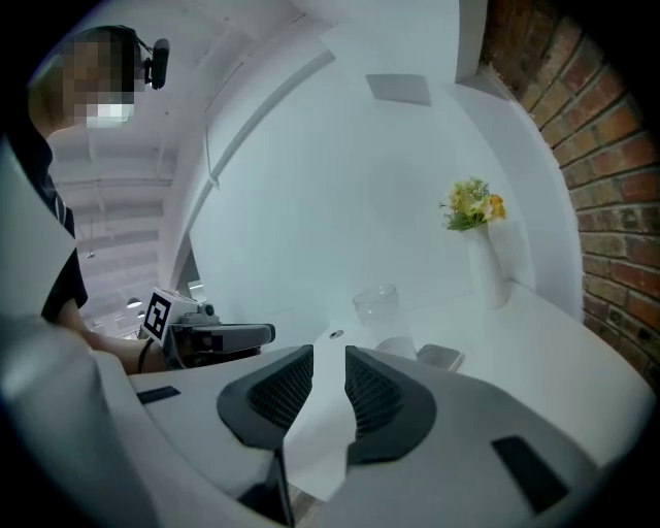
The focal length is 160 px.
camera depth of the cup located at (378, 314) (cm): 21
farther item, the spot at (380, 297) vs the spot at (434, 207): spot at (434, 207)
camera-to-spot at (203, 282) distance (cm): 155
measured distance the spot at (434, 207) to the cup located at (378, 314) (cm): 47
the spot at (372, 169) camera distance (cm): 54
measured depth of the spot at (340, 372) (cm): 40
